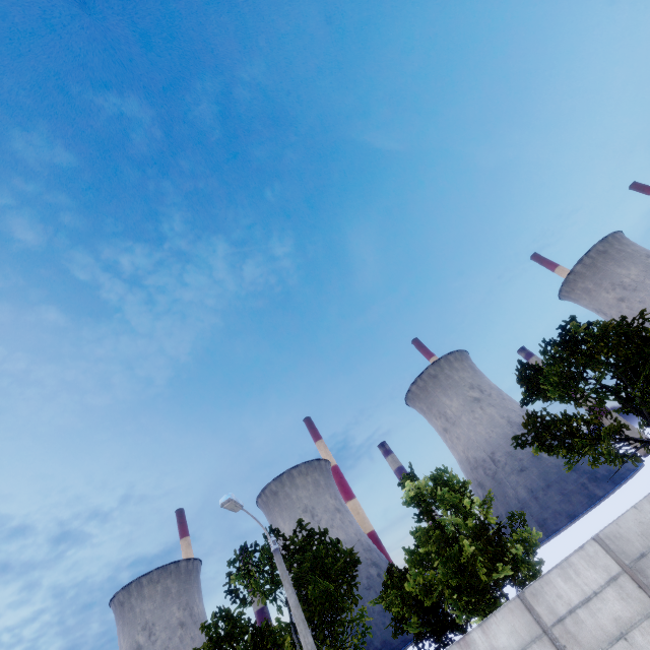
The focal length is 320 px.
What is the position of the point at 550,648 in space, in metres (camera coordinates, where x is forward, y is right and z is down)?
(9.12, 6.34, 9.07)

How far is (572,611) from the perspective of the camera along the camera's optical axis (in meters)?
9.34

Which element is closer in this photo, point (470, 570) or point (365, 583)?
point (470, 570)

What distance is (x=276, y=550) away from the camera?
11.7 meters

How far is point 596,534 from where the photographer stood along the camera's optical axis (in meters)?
9.98

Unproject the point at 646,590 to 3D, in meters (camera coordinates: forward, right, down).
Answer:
(9.04, 8.94, 7.39)

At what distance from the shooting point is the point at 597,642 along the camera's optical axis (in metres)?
8.88

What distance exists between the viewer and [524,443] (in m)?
15.4

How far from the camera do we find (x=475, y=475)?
79000 mm

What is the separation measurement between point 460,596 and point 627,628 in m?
4.22

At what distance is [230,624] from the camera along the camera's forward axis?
39.4 feet

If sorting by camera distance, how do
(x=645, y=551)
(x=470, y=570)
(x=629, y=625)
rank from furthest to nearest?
1. (x=470, y=570)
2. (x=645, y=551)
3. (x=629, y=625)

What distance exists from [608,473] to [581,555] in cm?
7509

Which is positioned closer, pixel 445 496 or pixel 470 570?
pixel 470 570

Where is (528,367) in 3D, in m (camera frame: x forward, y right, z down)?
(16.50, 10.34, 2.14)

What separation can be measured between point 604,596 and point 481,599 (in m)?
3.50

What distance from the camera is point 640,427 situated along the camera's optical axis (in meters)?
15.7

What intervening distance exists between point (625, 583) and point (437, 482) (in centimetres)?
612

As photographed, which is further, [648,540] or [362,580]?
[362,580]

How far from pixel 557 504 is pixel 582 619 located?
7085 centimetres

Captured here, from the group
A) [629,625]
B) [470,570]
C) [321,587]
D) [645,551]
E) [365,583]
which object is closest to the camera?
[629,625]

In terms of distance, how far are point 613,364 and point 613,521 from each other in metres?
6.19

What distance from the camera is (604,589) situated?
30.7 ft
